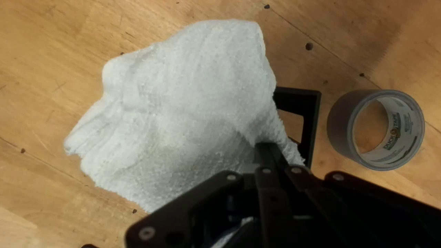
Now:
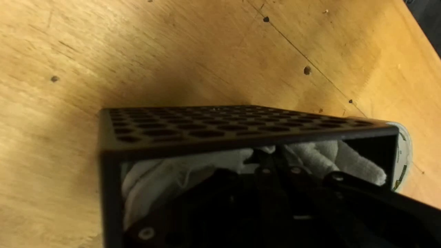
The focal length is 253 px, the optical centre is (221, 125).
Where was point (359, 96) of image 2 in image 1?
[373, 70]
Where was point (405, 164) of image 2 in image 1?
[416, 135]
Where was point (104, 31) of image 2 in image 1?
[149, 24]
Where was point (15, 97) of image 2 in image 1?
[103, 64]
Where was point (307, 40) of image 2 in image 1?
[308, 21]
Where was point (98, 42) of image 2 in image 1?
[146, 32]
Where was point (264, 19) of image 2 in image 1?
[265, 6]
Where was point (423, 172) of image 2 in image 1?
out of view
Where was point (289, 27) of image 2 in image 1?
[289, 11]
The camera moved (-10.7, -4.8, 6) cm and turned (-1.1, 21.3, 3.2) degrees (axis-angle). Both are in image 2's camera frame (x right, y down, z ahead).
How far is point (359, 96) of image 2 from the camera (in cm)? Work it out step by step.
Same point in image 1: (373, 70)
Lens distortion: small
With the camera's turn undone = (373, 70) rotated by (1.1, -21.3, -3.2) degrees = (262, 67)
Shift in x = 262 − 359 = -97 px
Pixels from centre = 262 − 221 = 41 px
Depth = (focal length × move right − pixels from centre × move ahead) / shift = (253 × (-10.7) − 41 × 6) / (-97) = (-2707.1 − 246) / (-97) = -2953.1 / (-97) = 30.4 cm
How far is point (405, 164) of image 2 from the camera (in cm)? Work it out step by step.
Same point in image 1: (416, 135)
Lens distortion: small
With the camera's turn undone = (416, 135) rotated by (1.1, -21.3, -3.2) degrees = (295, 122)
Shift in x = 295 − 405 = -110 px
Pixels from centre = 295 − 221 = 74 px
Depth = (focal length × move right − pixels from centre × move ahead) / shift = (253 × (-10.7) − 74 × 6) / (-110) = (-2707.1 − 444) / (-110) = -3151.1 / (-110) = 28.6 cm
